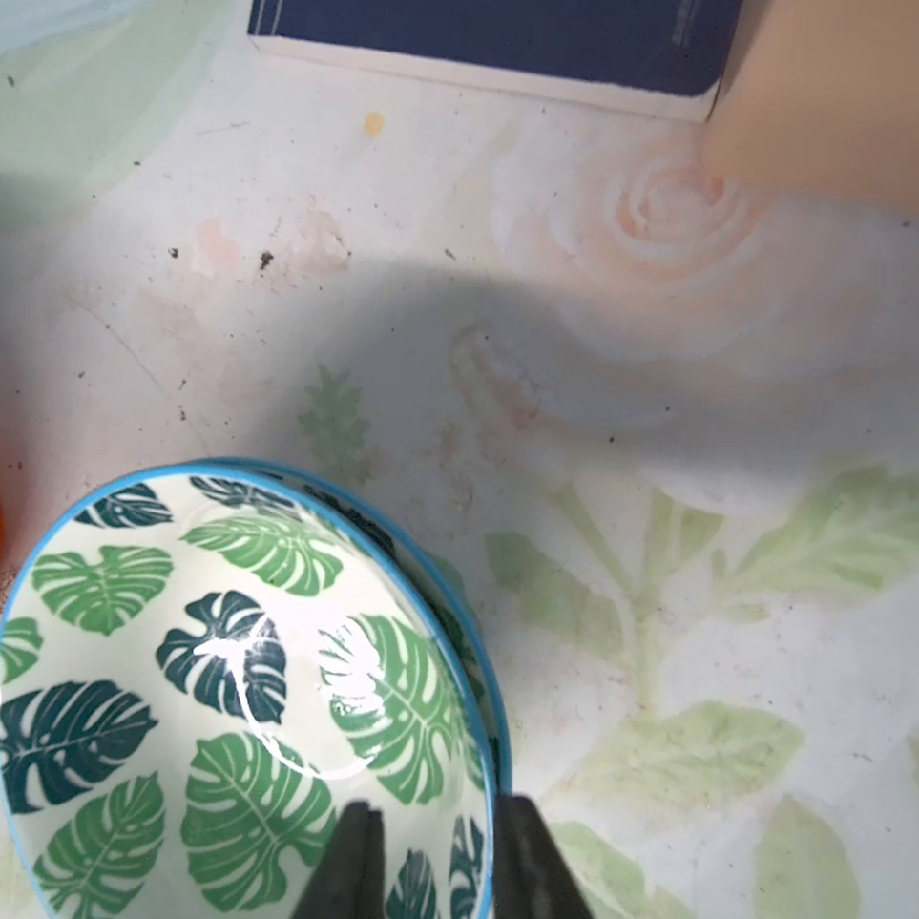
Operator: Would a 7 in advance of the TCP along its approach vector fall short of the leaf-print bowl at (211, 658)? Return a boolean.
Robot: false
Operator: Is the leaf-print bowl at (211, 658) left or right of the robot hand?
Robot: Relative to the gripper, the leaf-print bowl at (211, 658) is on the left.
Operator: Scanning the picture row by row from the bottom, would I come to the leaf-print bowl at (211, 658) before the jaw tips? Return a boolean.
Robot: False.
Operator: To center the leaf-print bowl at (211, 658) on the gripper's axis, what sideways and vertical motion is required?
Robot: Aligning the claw with the leaf-print bowl at (211, 658) in the gripper's frame takes 2.5 in to the left and 1.8 in down.
